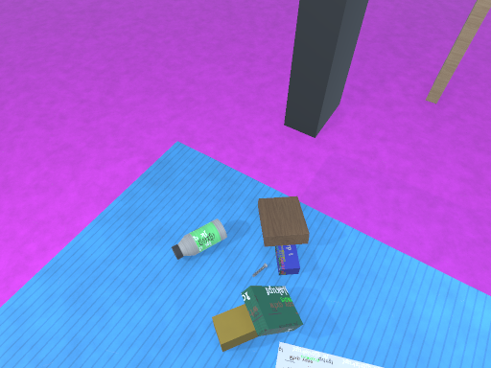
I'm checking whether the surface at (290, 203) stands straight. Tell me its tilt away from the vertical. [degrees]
approximately 75°

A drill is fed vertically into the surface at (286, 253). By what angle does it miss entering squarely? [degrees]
approximately 0°

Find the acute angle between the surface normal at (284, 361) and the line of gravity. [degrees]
approximately 0°

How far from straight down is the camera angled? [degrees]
approximately 38°

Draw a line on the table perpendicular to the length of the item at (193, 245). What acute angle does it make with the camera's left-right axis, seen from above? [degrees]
approximately 57°

